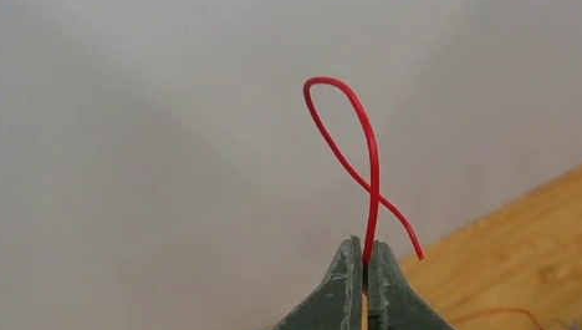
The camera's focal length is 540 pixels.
Question: how far away is the point at column 539, row 131 from the camera in this shot
I need it in cm. Answer in JSON.
Answer: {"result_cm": 82.5}

Question: how far away is the point at column 355, row 137 from the camera in this shot
I need it in cm. Answer in JSON.
Answer: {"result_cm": 64.4}

Question: how far away is the point at column 87, row 106 from the camera in this shot
I need it in cm. Answer in JSON.
Answer: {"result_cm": 48.2}

Question: how far away is the point at column 337, row 233 from the camera in this shot
I need it in cm. Answer in JSON.
Answer: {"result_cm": 72.6}

